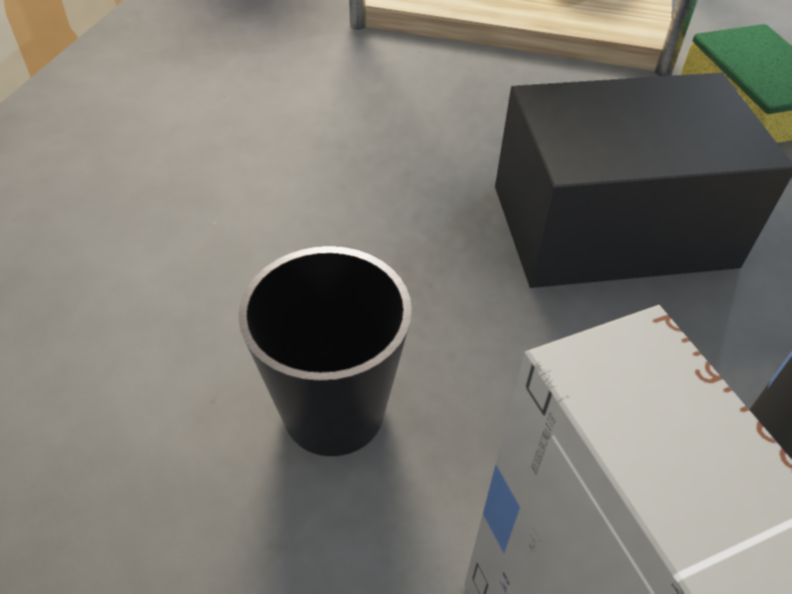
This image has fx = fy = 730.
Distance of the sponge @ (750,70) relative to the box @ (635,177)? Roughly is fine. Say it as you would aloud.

twenty centimetres

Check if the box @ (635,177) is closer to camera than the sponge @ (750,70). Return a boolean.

true

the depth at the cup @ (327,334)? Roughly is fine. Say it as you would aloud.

thirty-three centimetres

